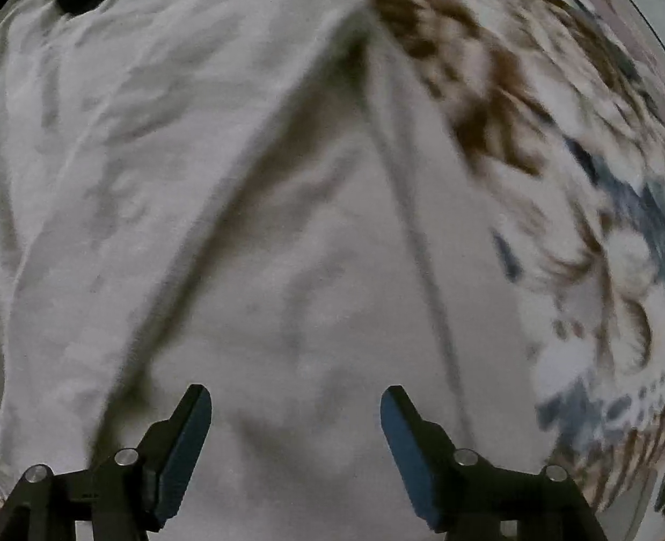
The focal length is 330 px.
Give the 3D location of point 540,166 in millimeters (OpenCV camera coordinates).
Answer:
(175, -89, 225)

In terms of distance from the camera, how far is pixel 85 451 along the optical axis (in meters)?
0.16

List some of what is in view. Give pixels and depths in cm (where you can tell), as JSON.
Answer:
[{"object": "flowered blanket", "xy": [592, 221]}, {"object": "shirt", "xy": [211, 221], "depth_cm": 18.7}]

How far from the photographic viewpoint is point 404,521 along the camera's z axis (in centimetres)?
19.8

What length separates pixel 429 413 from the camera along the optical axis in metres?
0.20

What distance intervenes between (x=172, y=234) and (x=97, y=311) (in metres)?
0.07

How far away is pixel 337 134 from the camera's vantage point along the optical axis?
204 mm

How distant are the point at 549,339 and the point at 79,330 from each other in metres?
0.35

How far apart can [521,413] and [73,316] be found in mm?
339

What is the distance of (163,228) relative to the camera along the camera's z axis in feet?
0.60

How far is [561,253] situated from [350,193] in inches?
7.21

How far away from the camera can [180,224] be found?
0.18m

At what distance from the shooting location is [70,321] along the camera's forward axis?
172 millimetres

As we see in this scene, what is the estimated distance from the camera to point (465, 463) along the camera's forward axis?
2.54 inches

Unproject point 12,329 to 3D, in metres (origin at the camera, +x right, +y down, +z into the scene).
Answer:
(-0.252, 0.039, 0.165)
